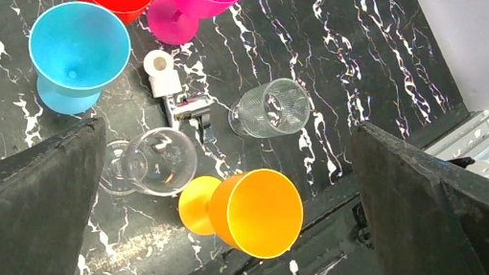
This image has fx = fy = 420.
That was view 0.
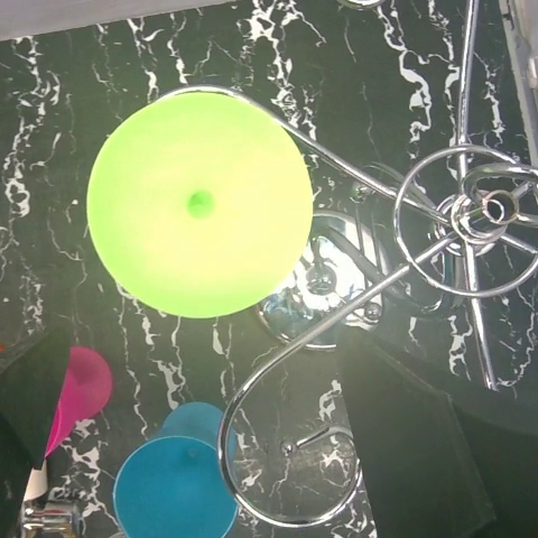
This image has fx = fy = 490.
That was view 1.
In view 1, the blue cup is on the left.
